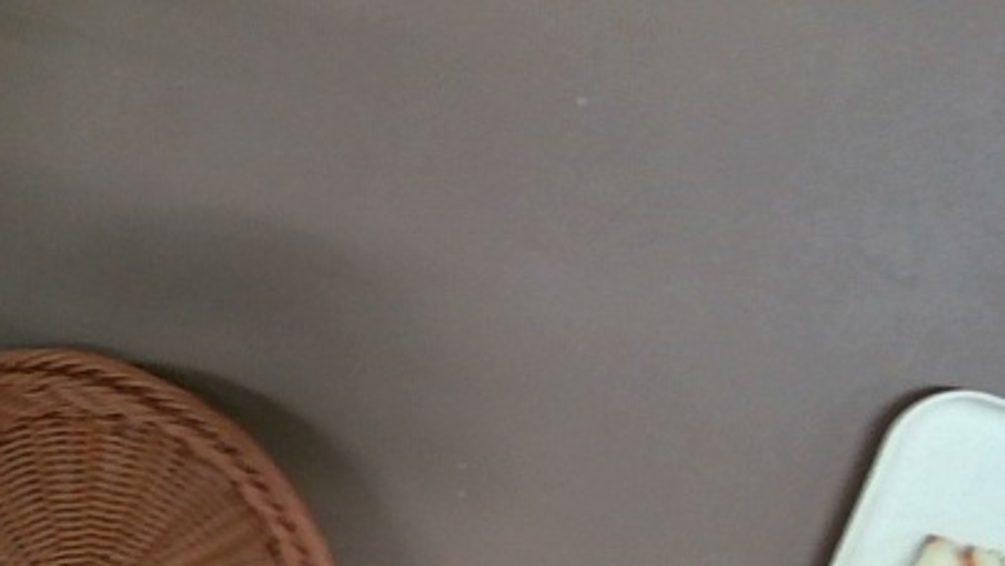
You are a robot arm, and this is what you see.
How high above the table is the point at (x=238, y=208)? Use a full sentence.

Relative to the table, the height of the point at (x=238, y=208) is 0.0cm.

